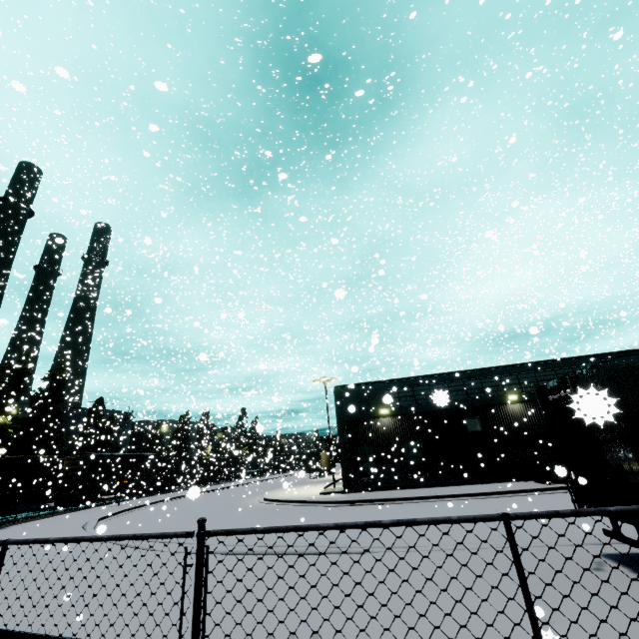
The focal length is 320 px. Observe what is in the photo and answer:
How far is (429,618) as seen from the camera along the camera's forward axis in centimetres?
490

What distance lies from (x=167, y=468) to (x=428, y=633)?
48320 mm

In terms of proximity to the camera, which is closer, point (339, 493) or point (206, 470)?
point (339, 493)

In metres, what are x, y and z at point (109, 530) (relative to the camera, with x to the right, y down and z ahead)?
(-11.84, 11.90, 18.00)

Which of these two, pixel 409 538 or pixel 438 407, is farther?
pixel 438 407

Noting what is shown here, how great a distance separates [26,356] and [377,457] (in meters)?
39.9

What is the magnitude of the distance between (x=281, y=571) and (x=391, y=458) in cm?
1786

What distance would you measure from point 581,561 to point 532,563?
96cm

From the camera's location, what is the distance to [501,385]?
957 inches

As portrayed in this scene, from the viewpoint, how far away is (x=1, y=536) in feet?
57.1

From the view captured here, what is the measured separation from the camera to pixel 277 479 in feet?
197

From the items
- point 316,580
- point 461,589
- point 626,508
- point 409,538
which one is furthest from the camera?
point 409,538

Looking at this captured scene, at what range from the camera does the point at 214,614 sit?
5.68 m

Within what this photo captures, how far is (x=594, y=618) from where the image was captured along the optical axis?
179 inches

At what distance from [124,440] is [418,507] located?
196 feet

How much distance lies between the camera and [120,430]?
5734 cm

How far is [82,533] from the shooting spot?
1598 cm

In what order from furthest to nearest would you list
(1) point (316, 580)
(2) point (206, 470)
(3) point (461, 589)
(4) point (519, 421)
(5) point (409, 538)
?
1. (2) point (206, 470)
2. (4) point (519, 421)
3. (5) point (409, 538)
4. (1) point (316, 580)
5. (3) point (461, 589)

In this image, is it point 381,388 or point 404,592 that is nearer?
point 404,592

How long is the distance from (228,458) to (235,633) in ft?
205

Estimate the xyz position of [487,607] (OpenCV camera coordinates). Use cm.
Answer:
(268, 460, 510)

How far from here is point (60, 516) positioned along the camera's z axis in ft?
83.1

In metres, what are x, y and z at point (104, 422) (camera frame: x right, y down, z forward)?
(-34.11, 16.38, 50.66)
